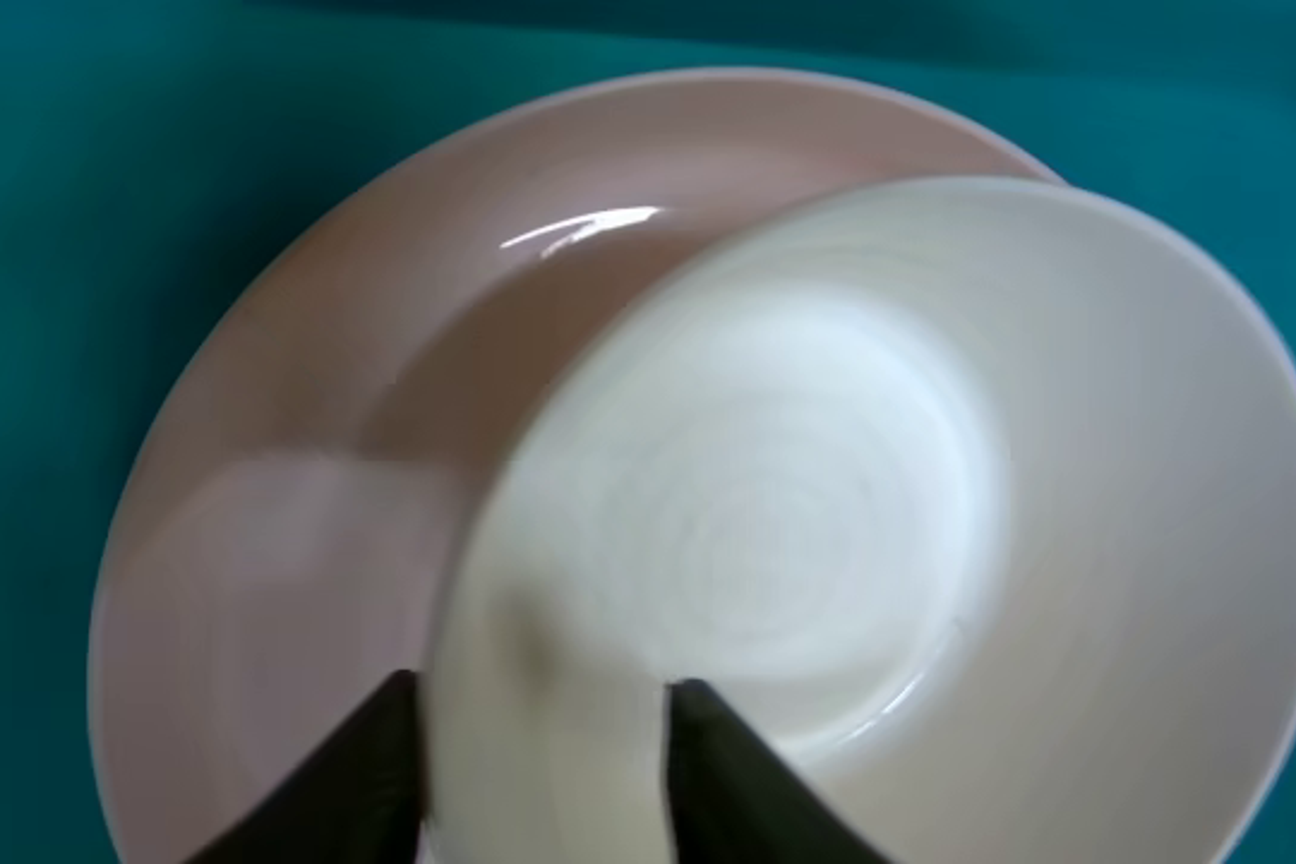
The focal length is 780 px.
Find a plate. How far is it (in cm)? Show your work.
Position in the image: (392, 346)
Edge pixels: (89, 668), (839, 79)
Span in the image = √((839 - 89)² + (668 - 79)²) = 954 px
True span ≈ 14.3 cm
Depth = focal length × true span / span in the image = 780 × 14.3 / 954 = 11.7 cm
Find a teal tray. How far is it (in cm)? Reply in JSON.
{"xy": [61, 159], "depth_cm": 11.2}
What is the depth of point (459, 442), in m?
0.126
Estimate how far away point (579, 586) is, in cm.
13.4
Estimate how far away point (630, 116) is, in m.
0.111
